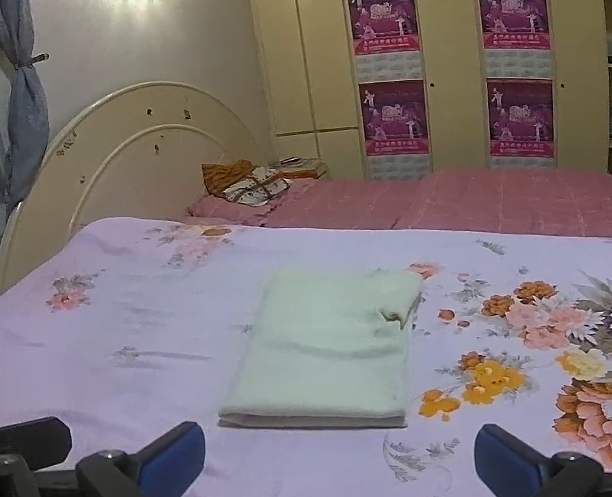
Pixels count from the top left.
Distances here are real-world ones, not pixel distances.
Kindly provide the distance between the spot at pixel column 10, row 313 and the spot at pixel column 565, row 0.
About 291 cm.
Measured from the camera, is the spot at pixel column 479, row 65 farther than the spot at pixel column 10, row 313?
Yes.
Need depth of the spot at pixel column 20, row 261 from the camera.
Looks like 130 cm.
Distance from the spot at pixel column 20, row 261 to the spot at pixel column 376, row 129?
They're about 216 cm apart.
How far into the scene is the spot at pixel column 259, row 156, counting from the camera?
It's about 274 cm away.
